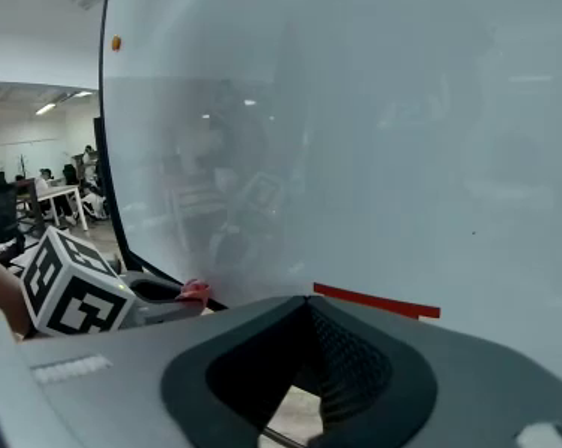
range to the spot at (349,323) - 3.3 inches
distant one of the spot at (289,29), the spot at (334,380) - The spot at (289,29)
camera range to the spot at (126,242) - 19.9 inches
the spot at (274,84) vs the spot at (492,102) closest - The spot at (492,102)
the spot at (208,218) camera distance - 10.6 inches
